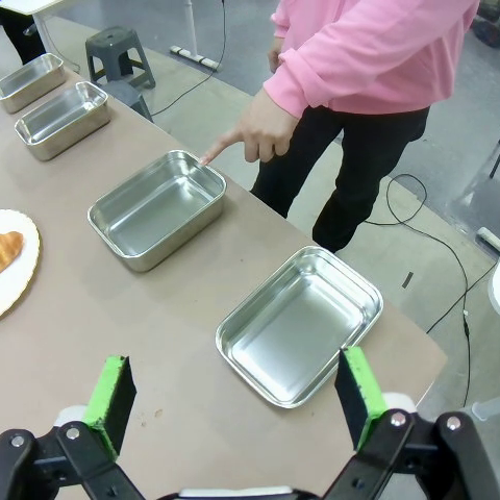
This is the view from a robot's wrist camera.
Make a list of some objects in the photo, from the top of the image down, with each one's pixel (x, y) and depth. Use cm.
gray plastic stool: [111, 45]; 198.0 cm
gray plastic stool: [122, 91]; 152.0 cm
silver metal tray: [81, 109]; 73.7 cm
silver metal tray: [151, 215]; 57.2 cm
silver metal tray: [285, 340]; 45.5 cm

